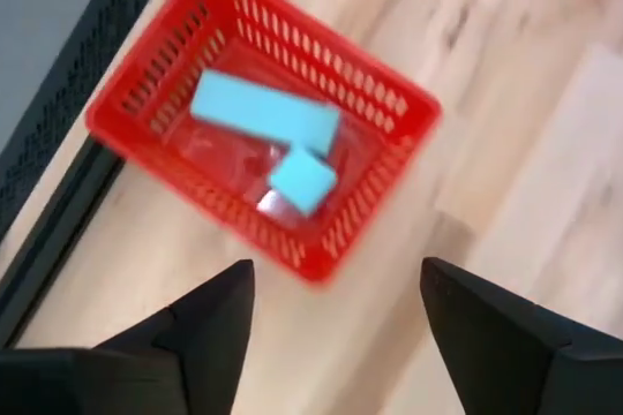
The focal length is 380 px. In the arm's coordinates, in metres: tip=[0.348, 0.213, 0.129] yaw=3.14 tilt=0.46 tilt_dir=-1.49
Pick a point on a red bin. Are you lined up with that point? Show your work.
Red bin: pixel (403, 150)
Going straight down, the gripper lands at: (330, 266)
Error right in the image ~ 0.040 m
Error up in the image ~ 0.061 m
Image right, in the arm's axes = (cos(yaw), sin(yaw)) = (cos(3.14), sin(3.14)) = (-1.000, 0.002)
Image up, in the arm's axes = (-sin(yaw), cos(yaw)) = (-0.002, -1.000)
Move = error right * image right + error up * image up = 0.040 * (-1.000, 0.002) + 0.061 * (-0.002, -1.000) = (-0.040, -0.061) m
Goal = tip + move = (0.348, 0.213) + (-0.040, -0.061) = (0.308, 0.152) m
Length of the move = sqrt((-0.040)**2 + (-0.061)**2) = 0.073 m
Lined up (within 0.02 m)? 0.073 >= 0.02, so no
